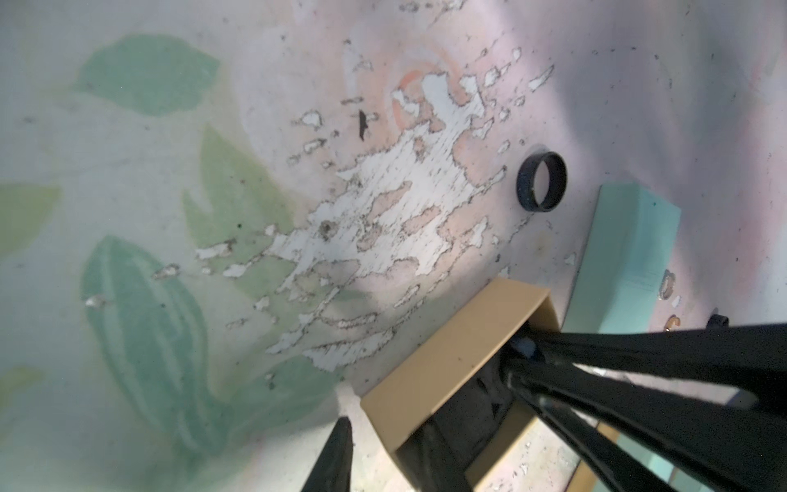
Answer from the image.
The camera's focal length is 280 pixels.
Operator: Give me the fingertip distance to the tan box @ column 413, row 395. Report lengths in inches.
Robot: 0.5 in
